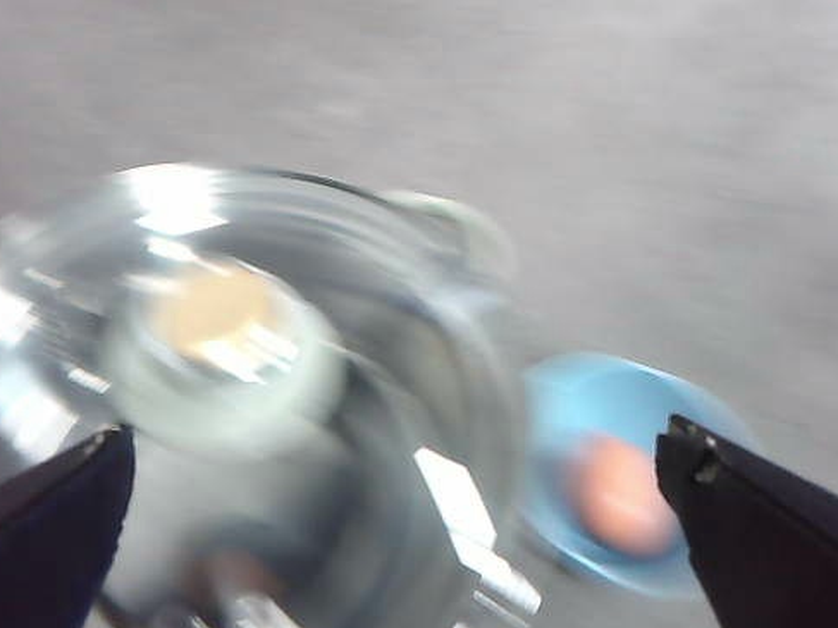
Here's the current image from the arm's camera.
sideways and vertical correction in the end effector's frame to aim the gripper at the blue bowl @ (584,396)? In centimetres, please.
right by 10.0 cm, down by 13.3 cm

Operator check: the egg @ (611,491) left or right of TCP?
right

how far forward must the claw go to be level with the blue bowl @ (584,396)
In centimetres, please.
26.3 cm

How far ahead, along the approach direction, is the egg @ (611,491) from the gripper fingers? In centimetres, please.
21.5 cm

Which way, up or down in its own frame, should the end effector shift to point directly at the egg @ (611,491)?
down

